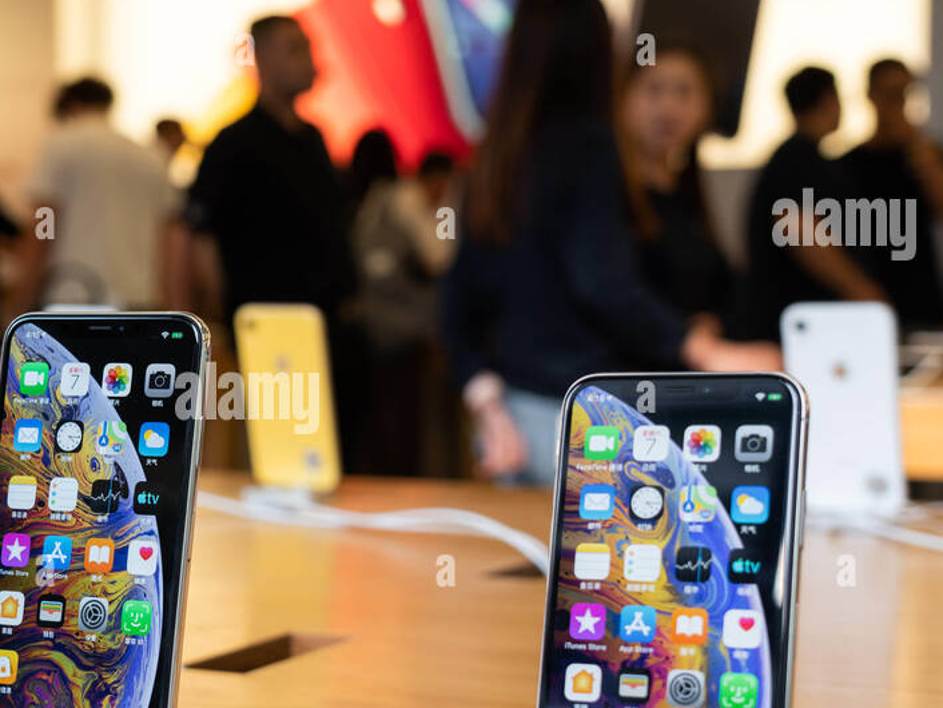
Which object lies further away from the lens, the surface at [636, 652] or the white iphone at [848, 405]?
The farther one is the white iphone at [848, 405].
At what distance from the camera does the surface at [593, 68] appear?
I'd estimate 1.9 meters.
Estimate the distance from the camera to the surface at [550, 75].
That's 1.9 meters.
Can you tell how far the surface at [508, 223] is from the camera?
The surface at [508, 223] sits about 1.9 meters away.
